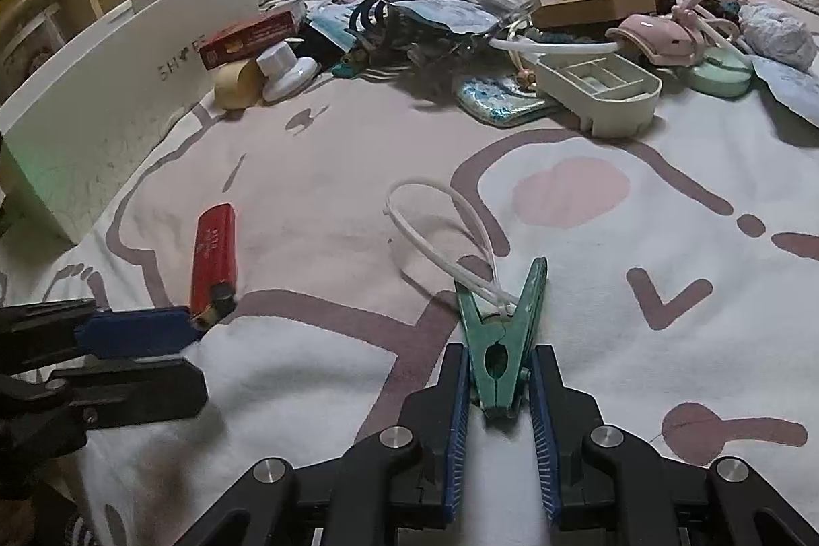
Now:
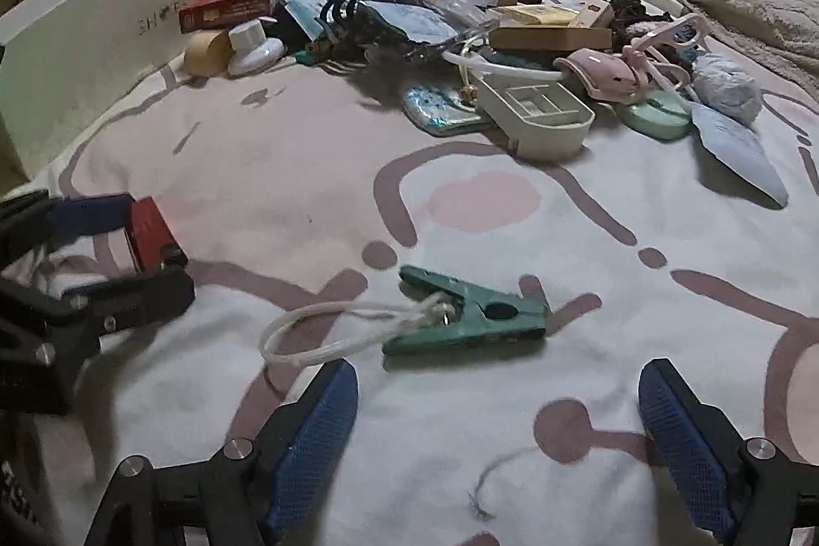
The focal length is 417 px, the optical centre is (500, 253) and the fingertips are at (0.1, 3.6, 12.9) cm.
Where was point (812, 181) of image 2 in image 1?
out of view
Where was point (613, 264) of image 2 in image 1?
[716, 240]
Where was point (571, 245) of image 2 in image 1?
[671, 227]
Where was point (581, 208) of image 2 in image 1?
[671, 183]
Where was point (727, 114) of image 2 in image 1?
[785, 63]
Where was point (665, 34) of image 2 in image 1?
out of view
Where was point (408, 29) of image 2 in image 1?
[448, 22]
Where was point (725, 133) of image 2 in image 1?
[791, 83]
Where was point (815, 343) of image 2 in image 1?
out of view
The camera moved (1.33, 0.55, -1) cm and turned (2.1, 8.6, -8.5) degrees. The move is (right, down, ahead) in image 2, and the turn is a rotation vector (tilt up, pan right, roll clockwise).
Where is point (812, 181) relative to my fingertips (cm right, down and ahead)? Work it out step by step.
Match in image 1: out of view, so can't triangulate
Depth ≈ 22.6 cm
Right of the camera ≈ 21.7 cm
Down from the camera ≈ -5.0 cm
Offset = (right, down, depth) - fingertips = (21.7, -5.0, 22.6) - (0.1, 3.6, 12.9) = (21.6, -8.6, 9.7) cm
Would the fingertips close on that exact spot? no
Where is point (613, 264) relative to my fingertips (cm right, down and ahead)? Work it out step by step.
Match in image 1: (716, 240)
Lens distortion: too large to triangulate
Depth ≈ 15.8 cm
Right of the camera = (x - centre x) * depth / focal length = (613 - 500) * 15.8 / 417 = 4.3 cm
Down from the camera = (y - centre y) * depth / focal length = (264 - 253) * 15.8 / 417 = 0.4 cm
Offset = (right, down, depth) - fingertips = (4.3, 0.4, 15.8) - (0.1, 3.6, 12.9) = (4.2, -3.2, 2.9) cm
Would the fingertips close on that exact spot? no
